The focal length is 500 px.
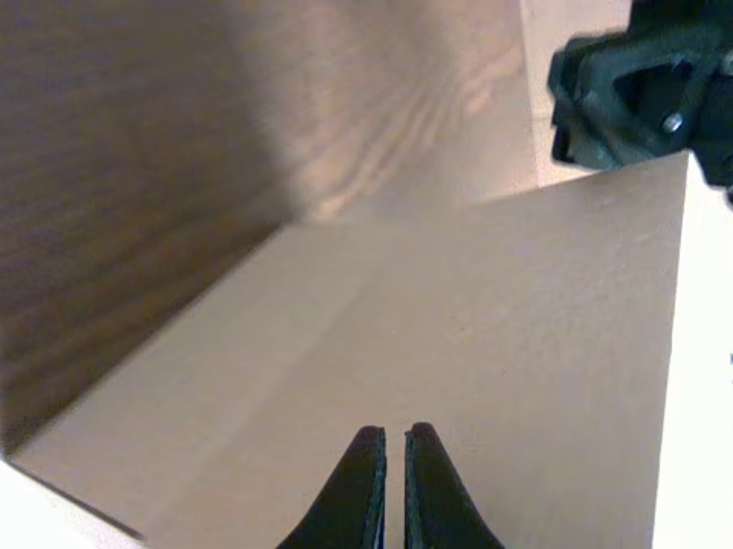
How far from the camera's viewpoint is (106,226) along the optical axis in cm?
23.5

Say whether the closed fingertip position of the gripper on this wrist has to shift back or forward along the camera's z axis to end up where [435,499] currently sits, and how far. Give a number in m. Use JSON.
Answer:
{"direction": "back", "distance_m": 0.030}

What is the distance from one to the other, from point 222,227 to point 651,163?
22.1 centimetres

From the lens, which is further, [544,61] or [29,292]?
[544,61]

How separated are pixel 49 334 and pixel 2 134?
0.271 ft

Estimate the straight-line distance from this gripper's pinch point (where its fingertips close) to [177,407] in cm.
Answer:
13.3

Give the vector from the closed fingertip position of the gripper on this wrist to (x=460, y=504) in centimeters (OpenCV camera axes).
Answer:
(0.8, -0.4, -3.1)

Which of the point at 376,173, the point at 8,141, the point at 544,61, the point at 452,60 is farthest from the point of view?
the point at 544,61

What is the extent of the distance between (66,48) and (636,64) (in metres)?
0.235

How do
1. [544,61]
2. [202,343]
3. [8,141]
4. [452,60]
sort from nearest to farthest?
[8,141] → [202,343] → [452,60] → [544,61]

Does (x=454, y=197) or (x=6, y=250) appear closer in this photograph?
(x=6, y=250)

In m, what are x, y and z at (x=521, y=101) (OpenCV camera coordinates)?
(0.236, -0.263, 0.741)

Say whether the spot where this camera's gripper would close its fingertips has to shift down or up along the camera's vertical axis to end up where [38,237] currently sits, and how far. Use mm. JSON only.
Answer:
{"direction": "up", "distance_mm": 50}

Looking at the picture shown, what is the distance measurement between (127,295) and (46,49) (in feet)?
0.362

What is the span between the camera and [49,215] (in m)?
0.215

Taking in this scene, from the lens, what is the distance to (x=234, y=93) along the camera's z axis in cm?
29.2

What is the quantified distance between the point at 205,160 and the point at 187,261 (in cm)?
5.7

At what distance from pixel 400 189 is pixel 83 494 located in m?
0.344

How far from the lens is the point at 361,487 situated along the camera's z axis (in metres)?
0.069

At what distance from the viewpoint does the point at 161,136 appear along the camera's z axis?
0.255 meters

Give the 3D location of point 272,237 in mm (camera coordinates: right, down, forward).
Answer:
(-59, -24, 321)

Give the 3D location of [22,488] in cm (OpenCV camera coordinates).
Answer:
(-14.3, 8.9, 21.2)

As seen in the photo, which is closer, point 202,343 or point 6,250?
point 6,250

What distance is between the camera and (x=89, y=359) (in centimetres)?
23.2

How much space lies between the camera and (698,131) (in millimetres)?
214

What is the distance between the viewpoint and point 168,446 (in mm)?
182

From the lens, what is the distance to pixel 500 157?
0.677 m
